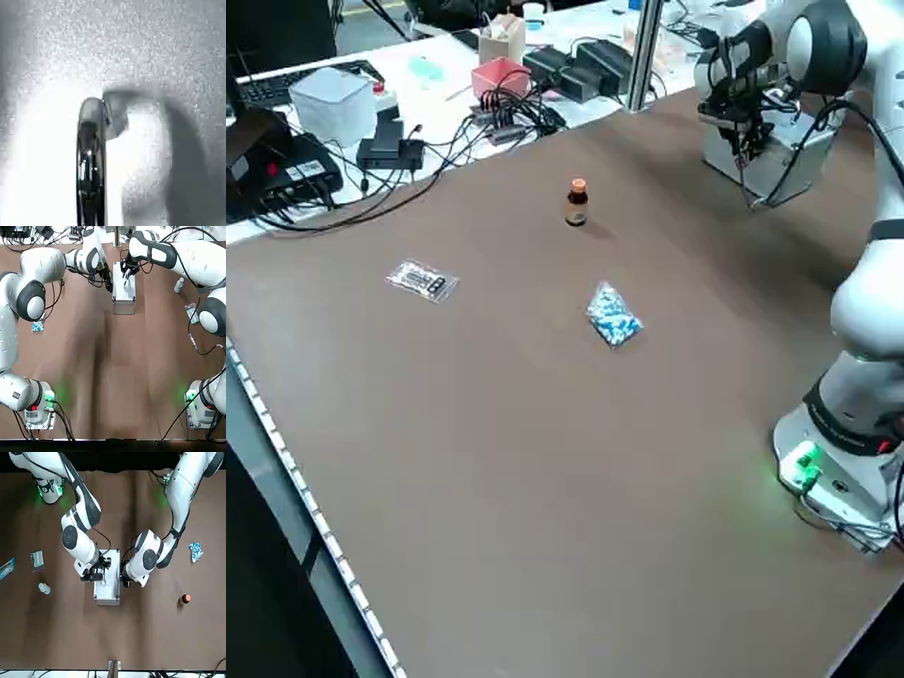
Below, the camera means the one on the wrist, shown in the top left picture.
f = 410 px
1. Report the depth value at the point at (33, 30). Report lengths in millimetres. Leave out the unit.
180
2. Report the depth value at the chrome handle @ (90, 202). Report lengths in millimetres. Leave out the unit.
132
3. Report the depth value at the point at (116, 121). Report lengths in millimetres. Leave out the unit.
176
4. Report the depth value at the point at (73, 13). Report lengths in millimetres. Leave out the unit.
173
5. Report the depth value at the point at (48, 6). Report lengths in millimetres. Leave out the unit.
176
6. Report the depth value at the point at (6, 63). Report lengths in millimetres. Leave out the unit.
186
